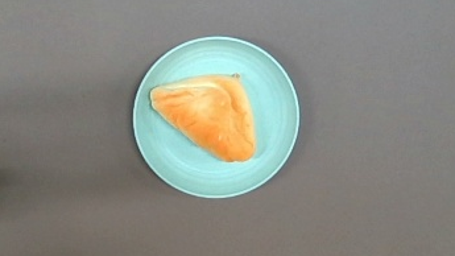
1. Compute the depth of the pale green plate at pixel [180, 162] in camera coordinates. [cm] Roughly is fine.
It's about 64cm away.
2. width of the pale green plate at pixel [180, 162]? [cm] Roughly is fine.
It's about 20cm across.
